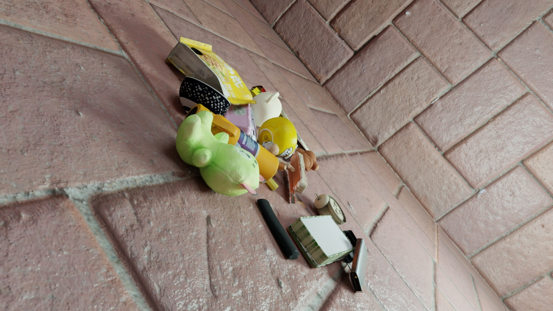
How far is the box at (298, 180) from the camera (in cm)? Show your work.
Opposite edges: (292, 156), (295, 203)
Actual span across the view ~ 12.9 cm
Span in the image = sqrt((295 - 292)**2 + (203 - 156)**2) = 47 px
Focal length ~ 400 px
Distance from the camera = focal length * actual span / span in the image = 400 * 12.9 / 47 = 109.8 cm
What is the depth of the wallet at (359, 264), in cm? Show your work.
Opposite edges: (362, 238), (355, 291)
Actual span across the view ~ 13.2 cm
Span in the image = sqrt((362 - 355)**2 + (291 - 238)**2) = 53 px
Distance from the camera = focal length * actual span / span in the image = 400 * 13.2 / 53 = 99.6 cm
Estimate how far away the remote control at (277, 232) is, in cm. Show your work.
Opposite edges: (260, 198), (294, 259)
Actual span across the view ~ 15.0 cm
Span in the image = sqrt((294 - 260)**2 + (259 - 198)**2) = 70 px
Distance from the camera = focal length * actual span / span in the image = 400 * 15.0 / 70 = 85.7 cm
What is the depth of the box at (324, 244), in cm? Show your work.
Opposite edges: (302, 216), (331, 263)
Actual span across the view ~ 13.3 cm
Span in the image = sqrt((331 - 302)**2 + (263 - 216)**2) = 55 px
Distance from the camera = focal length * actual span / span in the image = 400 * 13.3 / 55 = 96.7 cm
